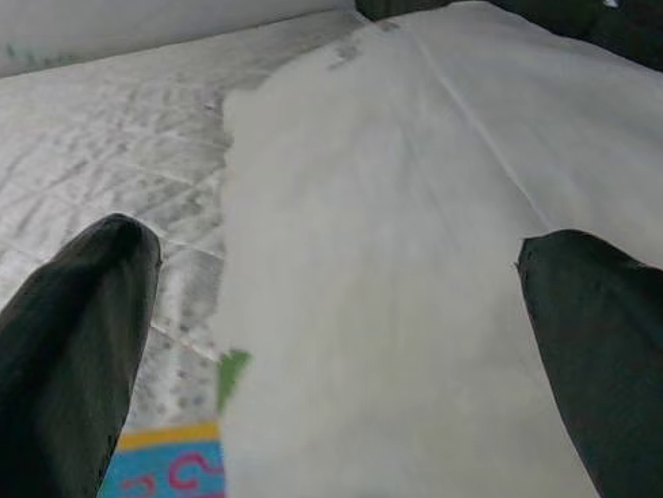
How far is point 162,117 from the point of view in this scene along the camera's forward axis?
34.47 inches

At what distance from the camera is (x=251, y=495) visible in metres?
0.225

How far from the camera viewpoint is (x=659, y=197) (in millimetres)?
217

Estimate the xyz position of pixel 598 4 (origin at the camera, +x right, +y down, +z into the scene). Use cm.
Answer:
(20.5, -18.8, 42.9)

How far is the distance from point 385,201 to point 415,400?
0.330ft

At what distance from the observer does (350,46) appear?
449 millimetres

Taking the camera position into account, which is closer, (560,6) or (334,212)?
(334,212)

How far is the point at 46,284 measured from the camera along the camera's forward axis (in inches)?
2.75

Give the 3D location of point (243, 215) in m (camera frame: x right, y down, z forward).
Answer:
(-0.058, -0.022, 0.357)

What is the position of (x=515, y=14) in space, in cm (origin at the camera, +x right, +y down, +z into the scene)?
(18.1, -23.2, 54.6)

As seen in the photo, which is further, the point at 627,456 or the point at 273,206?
the point at 273,206

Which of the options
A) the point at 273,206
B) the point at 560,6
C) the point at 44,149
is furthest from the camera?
the point at 44,149

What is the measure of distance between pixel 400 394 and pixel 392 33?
0.323m

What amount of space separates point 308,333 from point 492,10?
1.409 ft

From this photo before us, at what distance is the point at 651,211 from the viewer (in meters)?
0.213

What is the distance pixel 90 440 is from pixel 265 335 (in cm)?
19.2

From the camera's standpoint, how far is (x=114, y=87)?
1.065 meters

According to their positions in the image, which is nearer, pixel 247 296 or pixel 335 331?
pixel 335 331

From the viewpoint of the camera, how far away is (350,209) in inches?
10.83

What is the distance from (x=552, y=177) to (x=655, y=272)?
0.165m

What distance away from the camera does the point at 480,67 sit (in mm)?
329

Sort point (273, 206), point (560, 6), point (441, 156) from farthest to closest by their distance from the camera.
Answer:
point (560, 6) → point (273, 206) → point (441, 156)
